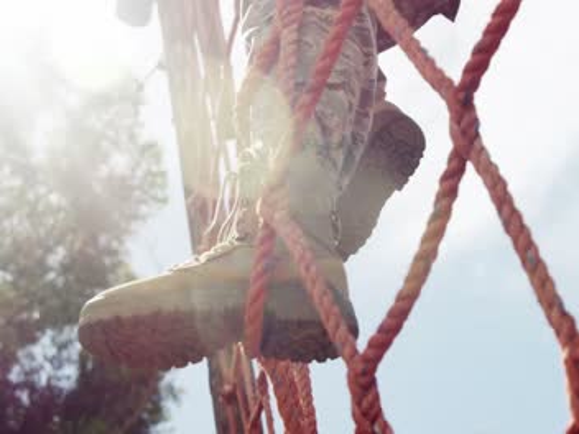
Let me know the length of the boot sole seen at (213, 332). No need to be exact. Don't use digits. Answer: thirty centimetres
Report the depth value at the boot sole seen at (213, 332). No need to be exact. Don't use digits. Answer: one hundred forty-one centimetres
